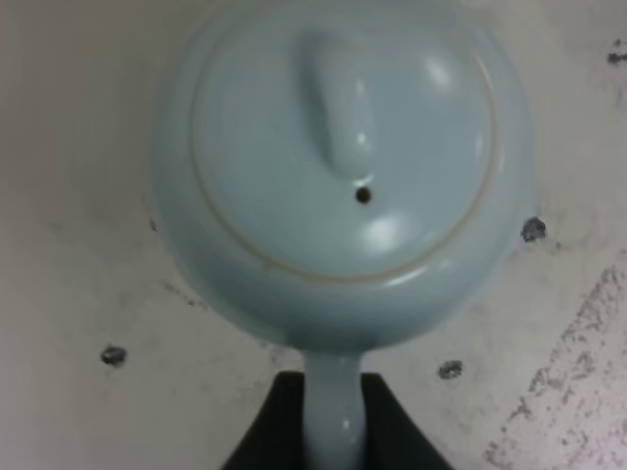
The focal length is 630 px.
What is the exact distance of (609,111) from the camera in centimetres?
27.5

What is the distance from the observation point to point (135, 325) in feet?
0.941

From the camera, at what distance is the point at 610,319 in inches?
10.88

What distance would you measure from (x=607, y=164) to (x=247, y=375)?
0.182 m

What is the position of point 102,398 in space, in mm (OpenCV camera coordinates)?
(-96, 75, 289)

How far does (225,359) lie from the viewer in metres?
0.285

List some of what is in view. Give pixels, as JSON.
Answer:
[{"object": "loop handle", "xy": [333, 411]}]

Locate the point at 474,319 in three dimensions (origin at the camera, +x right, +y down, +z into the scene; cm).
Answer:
(7.1, 3.7, 28.0)

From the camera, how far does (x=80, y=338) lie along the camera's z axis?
0.289m

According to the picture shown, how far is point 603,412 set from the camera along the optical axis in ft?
0.910

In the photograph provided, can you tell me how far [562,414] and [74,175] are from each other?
0.789ft

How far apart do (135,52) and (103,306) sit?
11.5cm

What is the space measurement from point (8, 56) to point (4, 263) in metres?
0.093

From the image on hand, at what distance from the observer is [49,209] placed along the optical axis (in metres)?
0.288

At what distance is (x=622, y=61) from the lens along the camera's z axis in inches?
10.82
